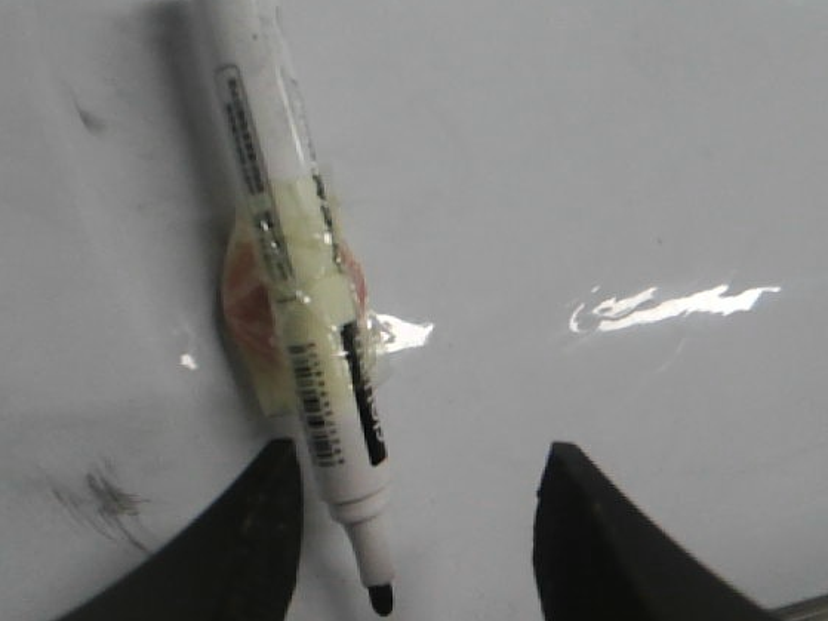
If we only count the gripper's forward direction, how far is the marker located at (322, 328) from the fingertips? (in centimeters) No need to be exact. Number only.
3
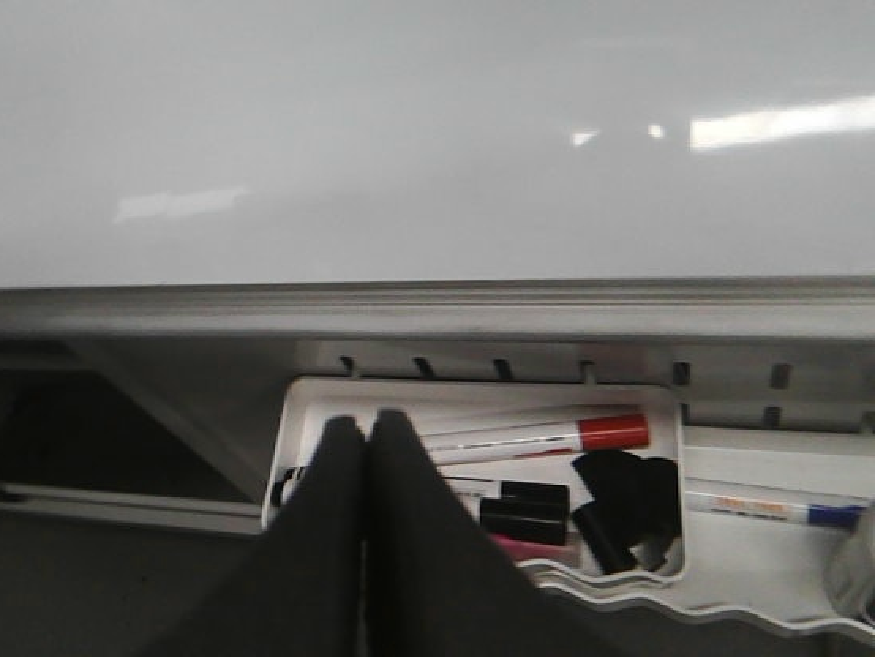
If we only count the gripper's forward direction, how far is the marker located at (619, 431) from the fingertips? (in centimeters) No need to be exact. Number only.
21
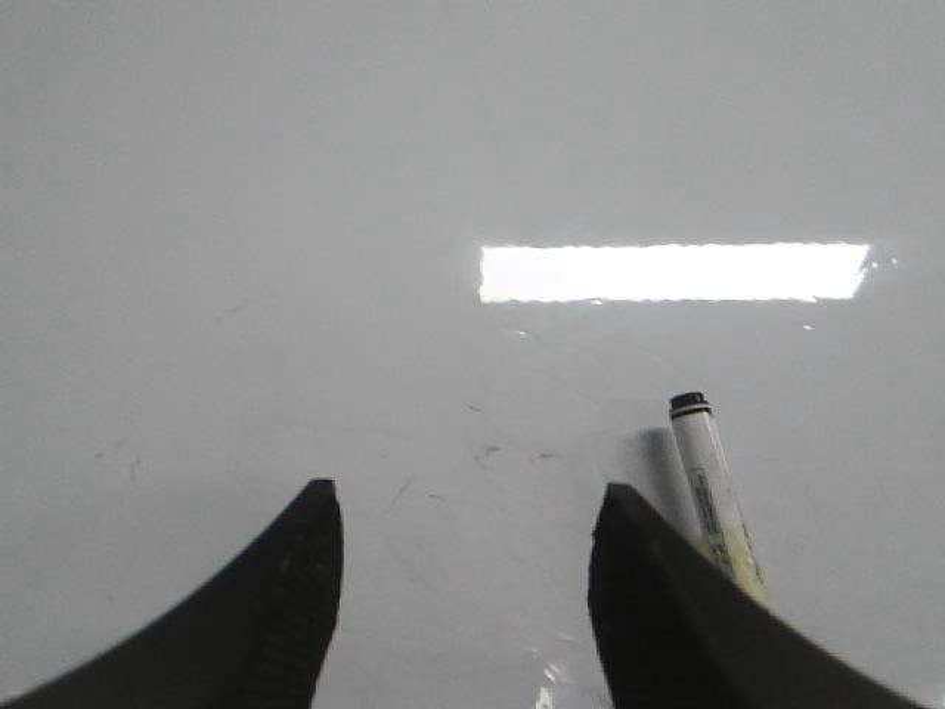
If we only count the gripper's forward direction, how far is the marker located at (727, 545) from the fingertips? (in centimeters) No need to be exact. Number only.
12
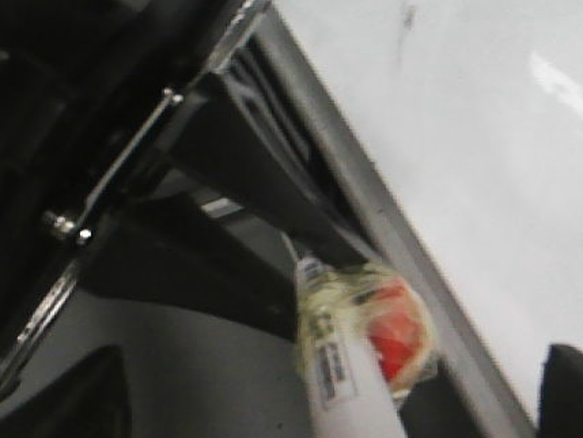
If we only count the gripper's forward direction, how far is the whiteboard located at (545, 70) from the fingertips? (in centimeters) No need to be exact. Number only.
16
